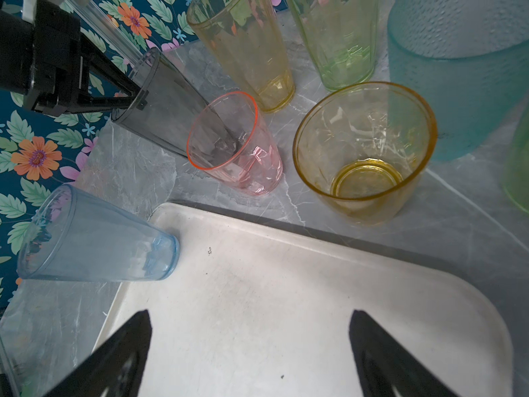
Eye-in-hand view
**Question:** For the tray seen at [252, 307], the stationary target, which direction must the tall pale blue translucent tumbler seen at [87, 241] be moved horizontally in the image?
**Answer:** Right

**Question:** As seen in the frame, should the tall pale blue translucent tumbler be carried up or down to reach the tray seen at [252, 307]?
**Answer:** Down

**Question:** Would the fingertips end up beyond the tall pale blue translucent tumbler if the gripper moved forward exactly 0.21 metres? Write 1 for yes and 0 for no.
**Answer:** 1

